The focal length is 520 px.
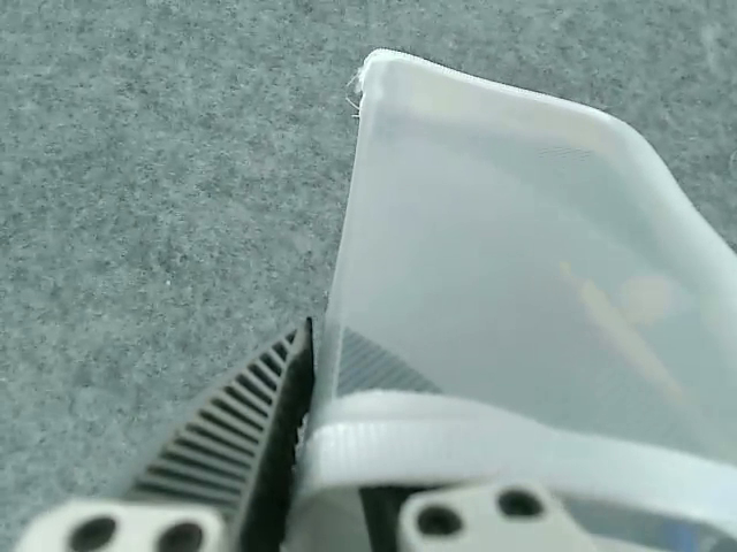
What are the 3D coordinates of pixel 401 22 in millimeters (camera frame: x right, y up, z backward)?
(18, 136, -276)

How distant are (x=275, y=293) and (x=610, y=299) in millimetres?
152

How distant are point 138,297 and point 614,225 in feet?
0.733

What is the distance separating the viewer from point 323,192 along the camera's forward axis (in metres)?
0.247

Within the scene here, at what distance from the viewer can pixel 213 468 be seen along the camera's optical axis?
3.29 inches

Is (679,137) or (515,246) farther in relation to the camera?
(679,137)

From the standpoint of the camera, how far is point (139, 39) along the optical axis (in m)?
0.258

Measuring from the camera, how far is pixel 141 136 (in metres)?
0.245

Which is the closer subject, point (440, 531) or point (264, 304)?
point (440, 531)

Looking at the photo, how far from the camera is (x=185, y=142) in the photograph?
24.7 cm

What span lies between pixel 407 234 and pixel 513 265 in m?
0.051

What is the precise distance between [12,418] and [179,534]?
0.613 ft

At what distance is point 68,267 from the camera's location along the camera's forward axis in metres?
0.228

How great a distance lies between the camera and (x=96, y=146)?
24.2 centimetres

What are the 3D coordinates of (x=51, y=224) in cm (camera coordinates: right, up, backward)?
(-14.1, 2.4, -23.2)

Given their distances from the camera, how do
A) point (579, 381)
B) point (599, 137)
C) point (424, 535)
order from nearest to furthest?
point (424, 535) < point (579, 381) < point (599, 137)

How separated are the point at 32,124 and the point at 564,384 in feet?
0.877

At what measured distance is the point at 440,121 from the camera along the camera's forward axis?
25.0 cm

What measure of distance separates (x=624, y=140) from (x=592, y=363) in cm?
12.0

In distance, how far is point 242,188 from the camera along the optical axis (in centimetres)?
24.4

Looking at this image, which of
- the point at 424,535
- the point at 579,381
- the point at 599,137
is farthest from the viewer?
the point at 599,137

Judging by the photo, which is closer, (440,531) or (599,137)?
(440,531)

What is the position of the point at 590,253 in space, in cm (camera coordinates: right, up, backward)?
(10.5, 1.2, -24.6)
